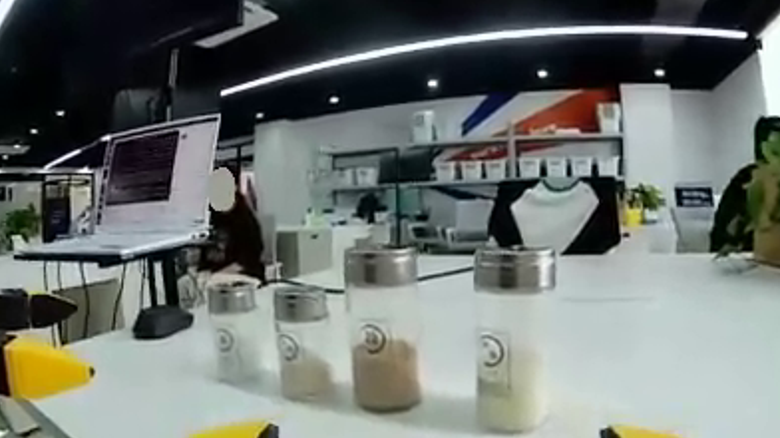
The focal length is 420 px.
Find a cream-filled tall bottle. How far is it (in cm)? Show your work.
Location: (514, 335)
Edges: (477, 336), (545, 341)
Span in pixels = sqrt((545 - 477)^2 + (341 - 336)^2) = 68 px
True span: about 4.4 cm
Depth = focal length * true span / span in pixels = 420 * 4.4 / 68 = 27.2 cm
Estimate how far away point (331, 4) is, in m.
3.48
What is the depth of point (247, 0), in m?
2.62
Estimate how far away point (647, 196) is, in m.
3.02
